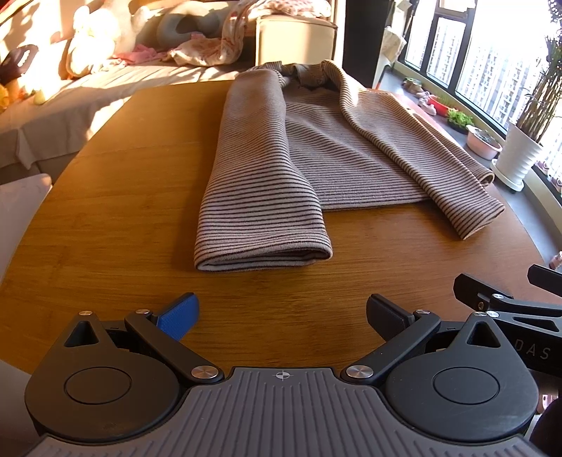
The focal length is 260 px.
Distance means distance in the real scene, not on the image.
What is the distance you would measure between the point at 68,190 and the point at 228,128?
20.0cm

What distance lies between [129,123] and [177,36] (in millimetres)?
1014

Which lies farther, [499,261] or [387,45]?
[387,45]

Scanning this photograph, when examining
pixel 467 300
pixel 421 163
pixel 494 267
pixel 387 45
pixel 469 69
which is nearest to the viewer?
pixel 467 300

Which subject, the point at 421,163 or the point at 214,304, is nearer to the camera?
the point at 214,304

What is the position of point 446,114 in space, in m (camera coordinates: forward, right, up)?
(1.893, 1.532, 1.088)

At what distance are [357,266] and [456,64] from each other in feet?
10.371

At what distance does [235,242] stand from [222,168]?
0.279ft

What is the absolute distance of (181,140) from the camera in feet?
0.948

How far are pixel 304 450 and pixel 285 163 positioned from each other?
0.195 meters

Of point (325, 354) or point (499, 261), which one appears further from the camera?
point (499, 261)

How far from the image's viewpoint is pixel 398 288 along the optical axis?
0.174 meters

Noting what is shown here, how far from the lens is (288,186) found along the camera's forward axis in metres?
0.197

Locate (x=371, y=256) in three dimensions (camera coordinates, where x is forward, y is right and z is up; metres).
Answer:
(0.192, 0.069, -0.018)

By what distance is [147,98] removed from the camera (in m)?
0.399

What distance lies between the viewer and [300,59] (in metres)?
0.673

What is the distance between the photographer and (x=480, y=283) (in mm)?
127

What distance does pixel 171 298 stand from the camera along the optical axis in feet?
0.520

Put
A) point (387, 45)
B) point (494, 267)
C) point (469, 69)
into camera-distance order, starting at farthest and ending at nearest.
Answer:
point (469, 69) > point (387, 45) > point (494, 267)

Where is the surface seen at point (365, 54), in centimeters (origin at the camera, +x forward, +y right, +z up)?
(107.1, 43.4, 90.7)

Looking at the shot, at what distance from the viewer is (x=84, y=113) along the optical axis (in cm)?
69.9

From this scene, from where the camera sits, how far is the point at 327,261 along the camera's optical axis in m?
0.186

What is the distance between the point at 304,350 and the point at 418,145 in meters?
0.291
